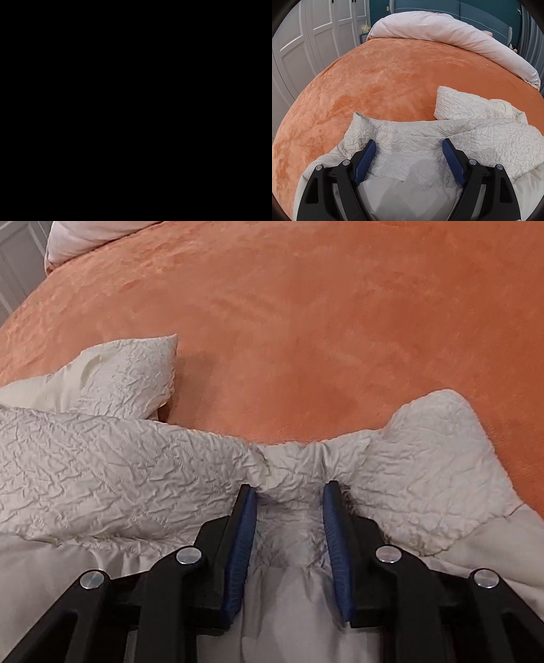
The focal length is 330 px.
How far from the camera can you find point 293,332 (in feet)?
0.67

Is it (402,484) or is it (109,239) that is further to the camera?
(109,239)

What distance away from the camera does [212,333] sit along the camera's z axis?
23.1cm

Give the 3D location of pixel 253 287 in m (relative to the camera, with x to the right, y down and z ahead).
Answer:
(-0.017, -0.130, 0.255)

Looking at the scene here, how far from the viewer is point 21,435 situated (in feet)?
0.42

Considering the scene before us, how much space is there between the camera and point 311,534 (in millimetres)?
123

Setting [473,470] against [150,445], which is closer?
[473,470]

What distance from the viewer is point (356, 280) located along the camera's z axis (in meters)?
0.22

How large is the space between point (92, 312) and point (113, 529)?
0.34 meters

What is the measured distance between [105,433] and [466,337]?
0.20m

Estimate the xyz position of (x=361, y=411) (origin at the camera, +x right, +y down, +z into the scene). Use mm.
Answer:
(43, -15, 155)

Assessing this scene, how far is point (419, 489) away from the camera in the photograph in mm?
108

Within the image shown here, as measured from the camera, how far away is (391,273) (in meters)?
0.22

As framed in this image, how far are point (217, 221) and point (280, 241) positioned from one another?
0.691ft

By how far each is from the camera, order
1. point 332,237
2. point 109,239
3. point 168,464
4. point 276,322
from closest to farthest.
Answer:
point 168,464
point 276,322
point 332,237
point 109,239

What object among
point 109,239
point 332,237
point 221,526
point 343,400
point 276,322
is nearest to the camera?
point 221,526

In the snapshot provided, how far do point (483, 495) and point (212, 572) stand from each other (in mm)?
92

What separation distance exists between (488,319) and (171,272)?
1.107 ft

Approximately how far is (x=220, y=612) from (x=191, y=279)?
1.076ft

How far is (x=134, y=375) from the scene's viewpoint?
0.17 m

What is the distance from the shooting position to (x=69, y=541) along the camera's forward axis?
12.1 cm

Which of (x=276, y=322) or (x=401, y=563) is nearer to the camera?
(x=401, y=563)

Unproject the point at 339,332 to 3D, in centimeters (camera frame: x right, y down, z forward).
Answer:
(4.2, -6.7, 19.2)
